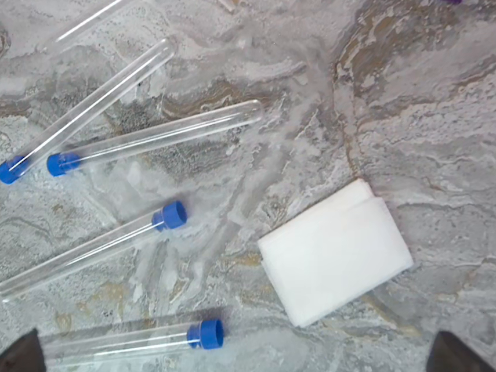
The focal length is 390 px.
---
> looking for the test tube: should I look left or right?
left
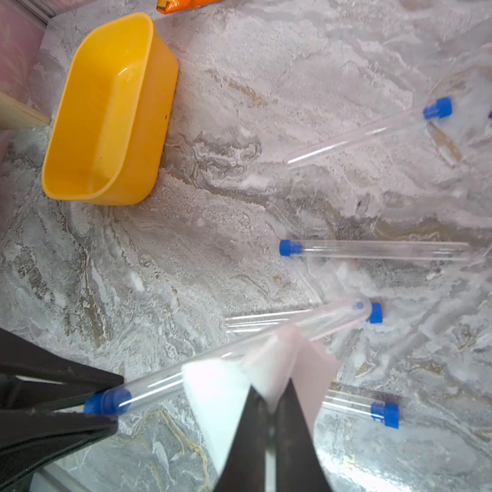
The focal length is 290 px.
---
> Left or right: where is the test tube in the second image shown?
right
